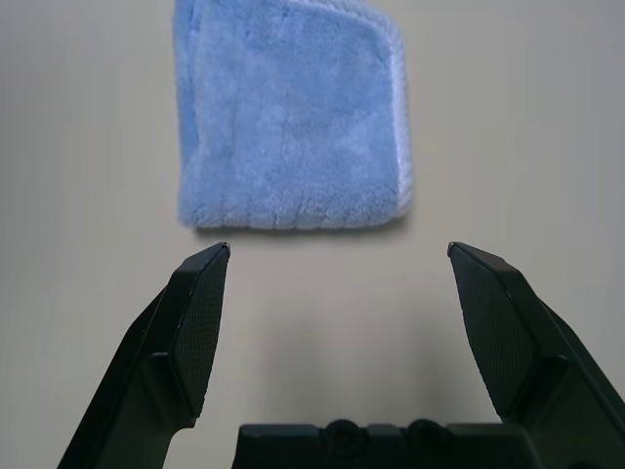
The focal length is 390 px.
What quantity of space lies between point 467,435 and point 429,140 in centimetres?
19.0

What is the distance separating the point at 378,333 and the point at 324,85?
14.3 cm

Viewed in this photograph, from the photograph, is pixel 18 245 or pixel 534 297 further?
pixel 18 245

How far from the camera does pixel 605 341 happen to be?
0.211m

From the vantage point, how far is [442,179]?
0.221m

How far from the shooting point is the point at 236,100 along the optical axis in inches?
8.15

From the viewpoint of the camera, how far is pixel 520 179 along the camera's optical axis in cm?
22.2

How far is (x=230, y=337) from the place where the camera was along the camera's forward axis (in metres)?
0.206

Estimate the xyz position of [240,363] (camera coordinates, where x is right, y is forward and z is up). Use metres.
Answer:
(-0.035, 0.204, -0.069)

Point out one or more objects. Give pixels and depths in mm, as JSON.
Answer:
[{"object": "square", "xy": [287, 121], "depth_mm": 212}]

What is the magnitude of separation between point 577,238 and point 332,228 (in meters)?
0.142

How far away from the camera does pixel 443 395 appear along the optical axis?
20.7cm

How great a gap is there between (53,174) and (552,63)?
299 millimetres

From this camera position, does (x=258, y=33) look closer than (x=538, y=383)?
No

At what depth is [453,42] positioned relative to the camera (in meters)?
0.231

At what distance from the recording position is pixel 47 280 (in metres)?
0.205

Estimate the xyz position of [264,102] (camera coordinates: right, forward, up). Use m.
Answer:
(-0.024, 0.212, 0.073)
